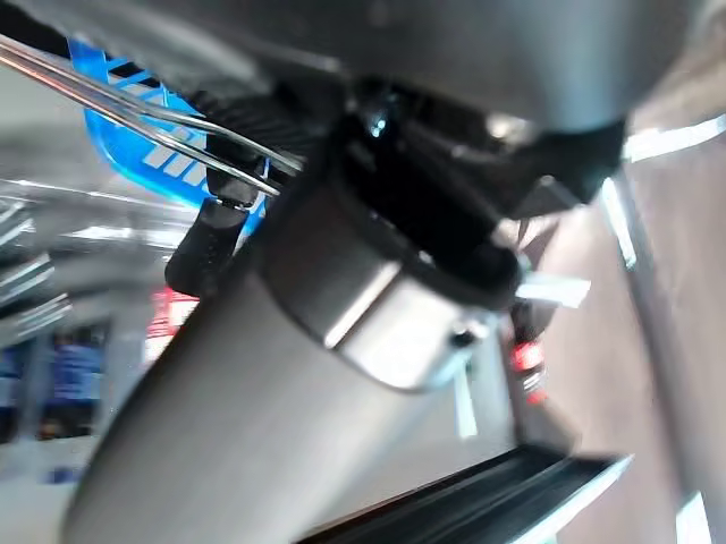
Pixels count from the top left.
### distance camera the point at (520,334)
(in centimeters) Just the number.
75.4

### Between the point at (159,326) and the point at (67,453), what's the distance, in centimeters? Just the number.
27.3

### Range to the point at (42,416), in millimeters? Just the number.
414

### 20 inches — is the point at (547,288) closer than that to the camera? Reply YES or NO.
NO.

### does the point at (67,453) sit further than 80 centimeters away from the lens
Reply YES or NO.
NO.

